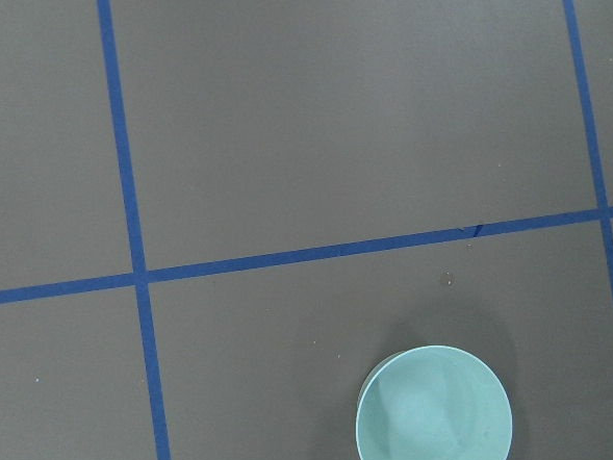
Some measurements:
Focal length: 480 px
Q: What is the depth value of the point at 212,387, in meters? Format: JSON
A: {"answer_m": 0.387}
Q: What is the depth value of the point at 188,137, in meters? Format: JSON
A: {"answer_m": 0.396}
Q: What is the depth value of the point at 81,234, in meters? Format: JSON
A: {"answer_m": 0.381}
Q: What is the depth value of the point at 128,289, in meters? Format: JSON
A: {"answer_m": 0.383}
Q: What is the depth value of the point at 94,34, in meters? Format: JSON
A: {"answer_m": 0.391}
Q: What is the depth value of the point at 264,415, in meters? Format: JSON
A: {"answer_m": 0.390}
